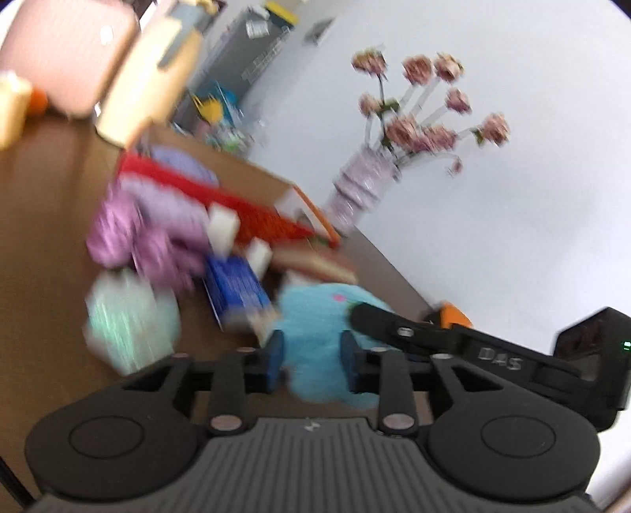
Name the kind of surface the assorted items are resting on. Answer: A brown tabletop
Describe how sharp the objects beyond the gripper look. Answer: They look soft and somewhat blurry.
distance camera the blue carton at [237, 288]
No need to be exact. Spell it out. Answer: Eleven inches
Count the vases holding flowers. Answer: One vase
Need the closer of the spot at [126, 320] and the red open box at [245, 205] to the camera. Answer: The spot at [126, 320]
